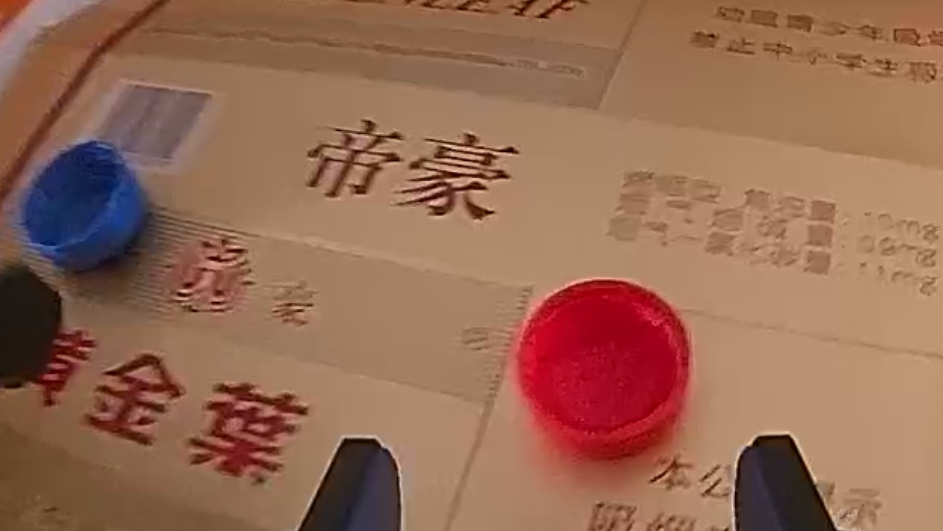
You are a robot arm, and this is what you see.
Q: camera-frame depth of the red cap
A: roughly 16.8cm
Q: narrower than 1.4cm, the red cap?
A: no
